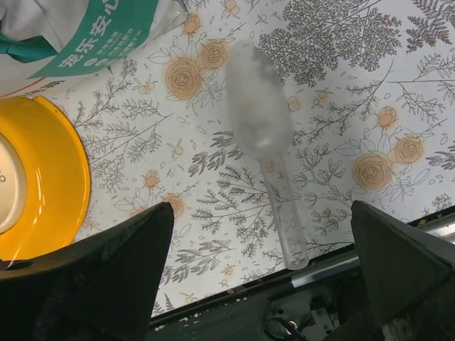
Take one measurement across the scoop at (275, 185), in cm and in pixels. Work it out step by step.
True size ≈ 24.9 cm
Endpoints: (243, 42), (295, 269)
Size in pixels = sqrt((295 - 243)^2 + (269 - 42)^2) = 233 px
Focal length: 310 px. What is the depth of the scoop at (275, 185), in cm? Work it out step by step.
Distance from the camera = focal length * true size / size in pixels = 310 * 24.9 / 233 = 33.1 cm
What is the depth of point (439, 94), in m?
0.301
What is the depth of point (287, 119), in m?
0.323
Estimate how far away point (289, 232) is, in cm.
34.3
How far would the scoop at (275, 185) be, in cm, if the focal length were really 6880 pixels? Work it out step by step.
Distance from the camera = focal length * true size / size in pixels = 6880 * 24.9 / 233 = 735.2 cm
